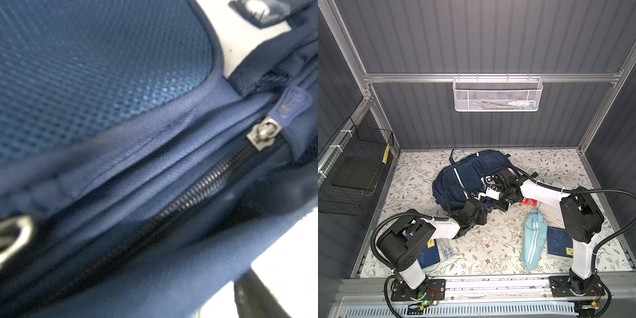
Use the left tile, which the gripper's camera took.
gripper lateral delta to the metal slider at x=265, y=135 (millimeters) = right 36
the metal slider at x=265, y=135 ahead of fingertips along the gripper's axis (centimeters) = 1.0
